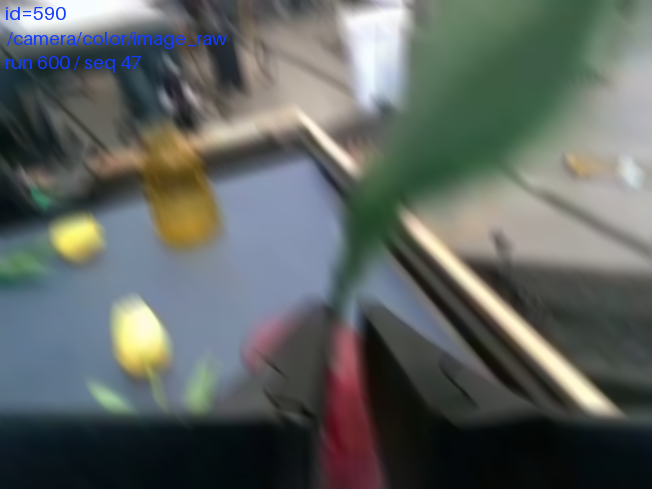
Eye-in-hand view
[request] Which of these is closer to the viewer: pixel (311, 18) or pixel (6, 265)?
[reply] pixel (6, 265)
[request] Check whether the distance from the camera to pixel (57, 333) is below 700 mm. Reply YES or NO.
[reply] YES
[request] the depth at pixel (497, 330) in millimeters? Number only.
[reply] 280
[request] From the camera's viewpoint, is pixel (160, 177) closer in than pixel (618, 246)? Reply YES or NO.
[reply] YES
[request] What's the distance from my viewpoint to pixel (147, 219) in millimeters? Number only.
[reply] 479
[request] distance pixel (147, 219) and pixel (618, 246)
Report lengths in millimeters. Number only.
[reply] 1770
